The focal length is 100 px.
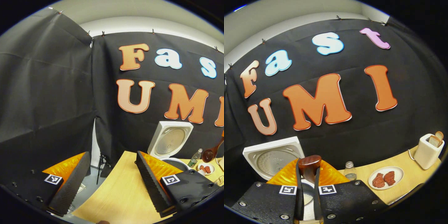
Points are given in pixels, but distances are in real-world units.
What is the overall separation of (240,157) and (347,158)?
2.895 ft

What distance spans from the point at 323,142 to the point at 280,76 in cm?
55.5

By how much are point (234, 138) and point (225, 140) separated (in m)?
0.115

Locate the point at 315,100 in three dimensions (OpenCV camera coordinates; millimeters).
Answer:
(-112, -71, 538)

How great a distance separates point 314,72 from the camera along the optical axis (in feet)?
1.731

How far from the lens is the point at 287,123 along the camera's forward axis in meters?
0.577

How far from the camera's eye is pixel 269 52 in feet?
1.719

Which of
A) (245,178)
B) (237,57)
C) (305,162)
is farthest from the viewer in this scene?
(237,57)

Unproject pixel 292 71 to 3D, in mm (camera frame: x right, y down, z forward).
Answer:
(-250, -290, 532)

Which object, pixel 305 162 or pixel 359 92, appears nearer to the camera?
pixel 305 162

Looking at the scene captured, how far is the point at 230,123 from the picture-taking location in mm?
517

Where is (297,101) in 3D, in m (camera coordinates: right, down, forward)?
(-0.219, -0.068, 0.542)

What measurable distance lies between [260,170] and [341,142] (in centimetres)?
45.4

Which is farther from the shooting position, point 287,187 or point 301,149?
point 301,149

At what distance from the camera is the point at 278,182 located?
0.197 ft

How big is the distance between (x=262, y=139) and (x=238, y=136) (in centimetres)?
26.9

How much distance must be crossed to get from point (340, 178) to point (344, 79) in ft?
1.732

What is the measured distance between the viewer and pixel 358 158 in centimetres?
57.8

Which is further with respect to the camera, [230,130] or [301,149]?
[230,130]

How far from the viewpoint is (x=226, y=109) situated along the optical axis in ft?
1.658

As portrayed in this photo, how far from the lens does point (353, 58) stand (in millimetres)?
518

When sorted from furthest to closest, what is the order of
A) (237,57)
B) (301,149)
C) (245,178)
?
(237,57), (245,178), (301,149)

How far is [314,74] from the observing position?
52.9cm
